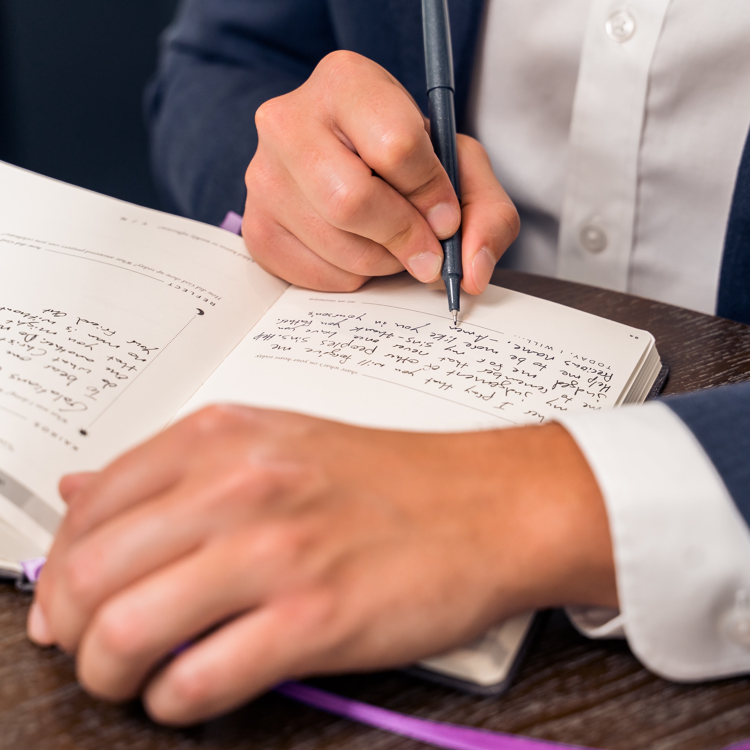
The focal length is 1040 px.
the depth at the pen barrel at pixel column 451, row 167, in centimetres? It's roughly 34.4 centimetres from the lens.
